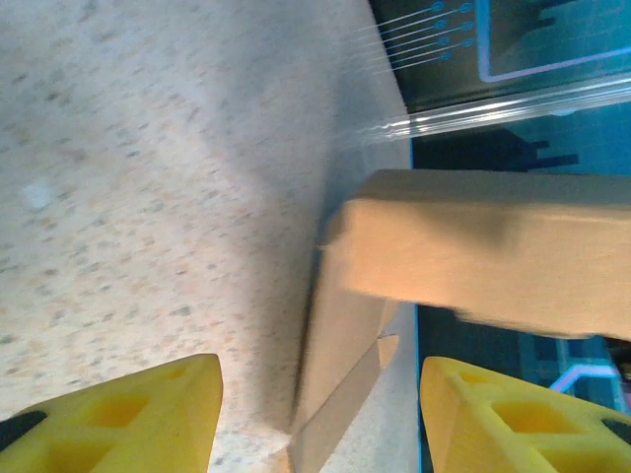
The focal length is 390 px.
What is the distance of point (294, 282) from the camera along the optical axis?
260mm

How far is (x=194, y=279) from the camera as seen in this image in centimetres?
17.1

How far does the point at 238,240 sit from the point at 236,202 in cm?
2.1

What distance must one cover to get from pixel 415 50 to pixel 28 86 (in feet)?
2.186

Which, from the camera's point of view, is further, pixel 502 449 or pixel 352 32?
pixel 352 32

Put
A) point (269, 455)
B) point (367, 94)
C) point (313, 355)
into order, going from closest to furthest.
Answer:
point (269, 455)
point (313, 355)
point (367, 94)

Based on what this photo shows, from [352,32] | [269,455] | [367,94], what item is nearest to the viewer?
[269,455]

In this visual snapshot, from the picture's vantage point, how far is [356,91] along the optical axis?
44.0 cm

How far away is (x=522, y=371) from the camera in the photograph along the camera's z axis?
2.187 ft

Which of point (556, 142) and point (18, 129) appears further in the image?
point (556, 142)

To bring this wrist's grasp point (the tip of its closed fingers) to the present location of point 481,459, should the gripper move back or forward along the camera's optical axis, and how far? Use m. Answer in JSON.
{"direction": "back", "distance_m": 0.032}

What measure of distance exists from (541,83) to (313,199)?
65.7 centimetres

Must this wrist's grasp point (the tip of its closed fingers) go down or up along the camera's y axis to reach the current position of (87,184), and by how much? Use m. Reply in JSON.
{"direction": "up", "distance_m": 0.051}

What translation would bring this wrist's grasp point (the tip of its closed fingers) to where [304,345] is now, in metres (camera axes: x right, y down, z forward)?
(-0.009, 0.042, 0.174)

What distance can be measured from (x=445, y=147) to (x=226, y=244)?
28.71 inches

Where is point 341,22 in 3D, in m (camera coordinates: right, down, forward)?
(0.028, -0.228, 0.406)

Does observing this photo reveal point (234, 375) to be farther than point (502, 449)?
Yes

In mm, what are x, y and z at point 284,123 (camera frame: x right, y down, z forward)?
(-21, -77, 263)

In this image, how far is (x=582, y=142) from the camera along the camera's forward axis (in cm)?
71.8

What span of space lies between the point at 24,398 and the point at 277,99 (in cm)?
21.2

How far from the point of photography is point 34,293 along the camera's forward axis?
0.357 feet

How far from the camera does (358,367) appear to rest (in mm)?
368

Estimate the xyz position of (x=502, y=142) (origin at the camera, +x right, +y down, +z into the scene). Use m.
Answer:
(0.379, -0.190, 0.774)

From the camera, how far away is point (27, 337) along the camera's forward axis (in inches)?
4.19

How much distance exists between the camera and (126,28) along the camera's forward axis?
0.146m

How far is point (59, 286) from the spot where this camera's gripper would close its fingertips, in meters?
0.084
